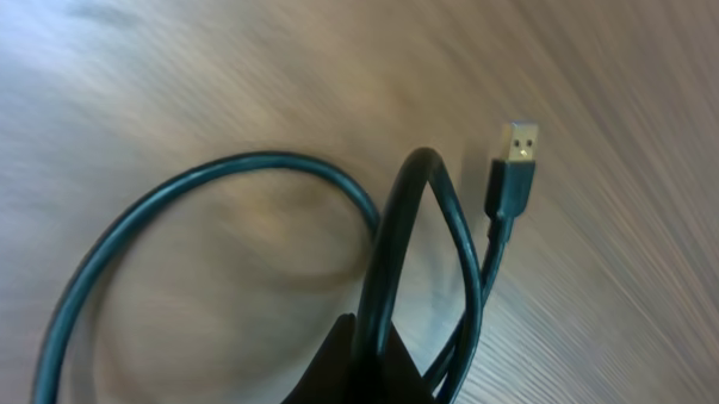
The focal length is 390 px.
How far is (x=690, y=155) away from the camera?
0.22 metres

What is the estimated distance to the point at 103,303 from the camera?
0.12 metres

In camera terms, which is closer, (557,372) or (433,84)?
(433,84)

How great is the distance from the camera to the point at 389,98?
0.14 metres

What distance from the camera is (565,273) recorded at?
0.636 ft

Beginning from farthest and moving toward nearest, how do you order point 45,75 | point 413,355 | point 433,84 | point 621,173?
point 621,173 → point 413,355 → point 433,84 → point 45,75

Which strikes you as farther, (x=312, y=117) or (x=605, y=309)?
(x=605, y=309)

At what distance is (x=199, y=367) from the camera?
0.436 ft

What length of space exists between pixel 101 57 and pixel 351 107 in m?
0.07

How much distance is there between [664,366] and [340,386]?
28.6cm

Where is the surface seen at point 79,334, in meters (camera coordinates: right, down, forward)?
(-0.084, 0.040, 0.117)

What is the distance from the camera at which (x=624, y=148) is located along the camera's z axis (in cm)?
19.3

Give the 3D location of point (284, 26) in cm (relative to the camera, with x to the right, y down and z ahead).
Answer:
(-2.4, -5.6, 12.2)

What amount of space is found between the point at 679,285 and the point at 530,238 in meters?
0.14

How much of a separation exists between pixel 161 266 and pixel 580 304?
0.20m

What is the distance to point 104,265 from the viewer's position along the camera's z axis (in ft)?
0.38

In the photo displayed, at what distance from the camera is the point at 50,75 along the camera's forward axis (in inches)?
4.05

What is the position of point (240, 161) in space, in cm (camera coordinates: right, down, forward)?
(-3.8, -1.3, 12.3)

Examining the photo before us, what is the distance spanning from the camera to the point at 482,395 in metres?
0.19

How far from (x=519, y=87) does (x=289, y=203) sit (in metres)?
0.11

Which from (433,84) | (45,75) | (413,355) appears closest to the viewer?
(45,75)

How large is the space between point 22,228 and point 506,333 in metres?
0.19

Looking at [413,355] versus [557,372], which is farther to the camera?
[557,372]
